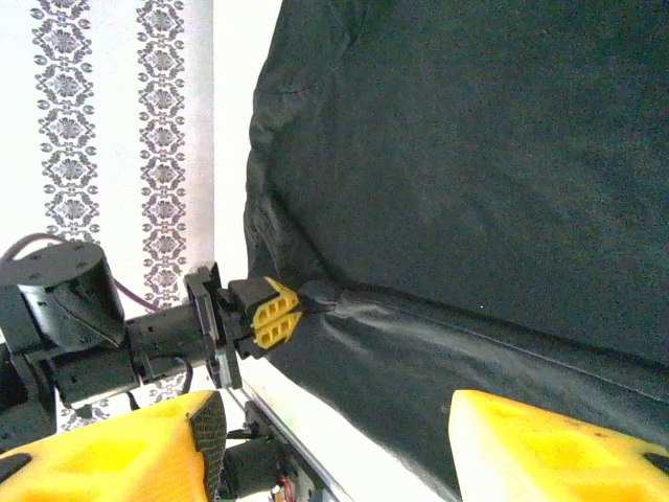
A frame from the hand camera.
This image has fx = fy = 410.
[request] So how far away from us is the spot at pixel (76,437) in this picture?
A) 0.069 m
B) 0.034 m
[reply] A
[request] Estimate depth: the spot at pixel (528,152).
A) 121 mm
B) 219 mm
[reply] B
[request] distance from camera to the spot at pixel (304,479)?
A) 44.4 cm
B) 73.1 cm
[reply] A
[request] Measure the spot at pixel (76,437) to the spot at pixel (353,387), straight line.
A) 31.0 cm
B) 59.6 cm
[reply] A
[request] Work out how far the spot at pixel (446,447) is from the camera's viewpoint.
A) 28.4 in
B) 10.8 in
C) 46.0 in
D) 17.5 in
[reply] B
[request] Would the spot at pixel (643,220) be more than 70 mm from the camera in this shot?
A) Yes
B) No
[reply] A
